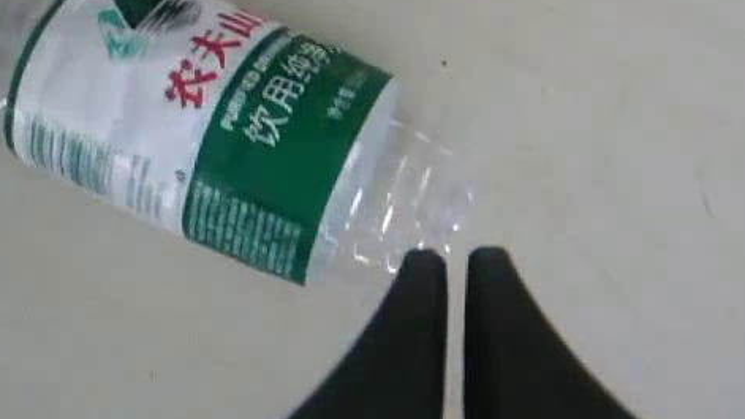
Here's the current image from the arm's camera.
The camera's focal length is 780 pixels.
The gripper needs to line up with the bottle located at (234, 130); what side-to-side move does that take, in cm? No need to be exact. 6 centimetres left.
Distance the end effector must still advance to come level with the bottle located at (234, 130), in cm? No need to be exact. 10 centimetres.
